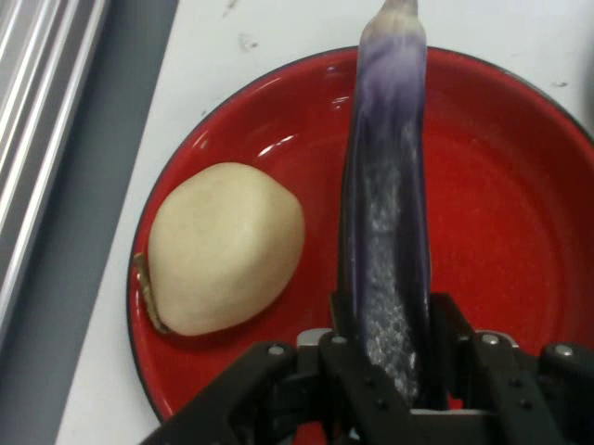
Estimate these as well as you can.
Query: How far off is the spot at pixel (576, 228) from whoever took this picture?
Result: 0.266m.
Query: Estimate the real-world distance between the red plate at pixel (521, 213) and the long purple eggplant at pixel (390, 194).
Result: 0.131m.
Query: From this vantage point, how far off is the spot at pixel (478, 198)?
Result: 0.295m.
